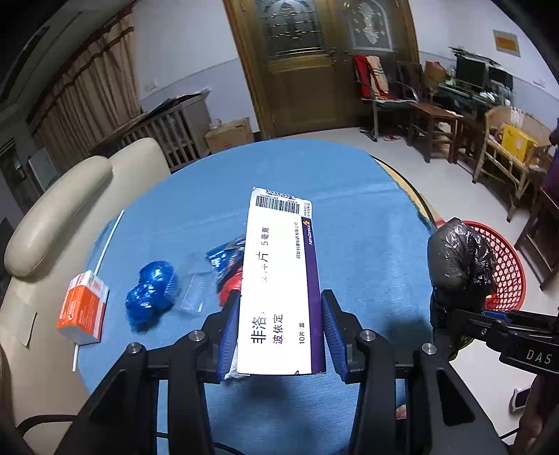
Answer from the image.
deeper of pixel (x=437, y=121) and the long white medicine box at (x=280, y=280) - pixel (x=437, y=121)
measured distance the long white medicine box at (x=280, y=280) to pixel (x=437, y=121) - 199.8 cm
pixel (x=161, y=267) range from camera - 29.9 cm
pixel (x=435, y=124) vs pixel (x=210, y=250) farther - pixel (x=435, y=124)
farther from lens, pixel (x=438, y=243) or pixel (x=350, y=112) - pixel (x=350, y=112)
